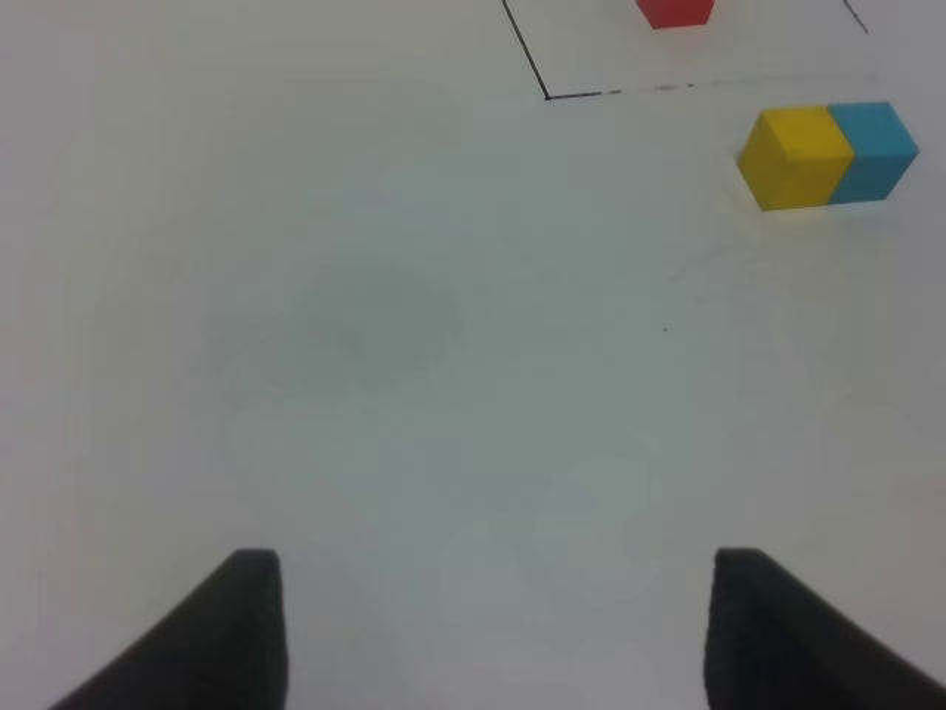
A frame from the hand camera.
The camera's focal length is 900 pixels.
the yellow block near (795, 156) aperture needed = 6 cm
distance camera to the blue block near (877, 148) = 47 cm
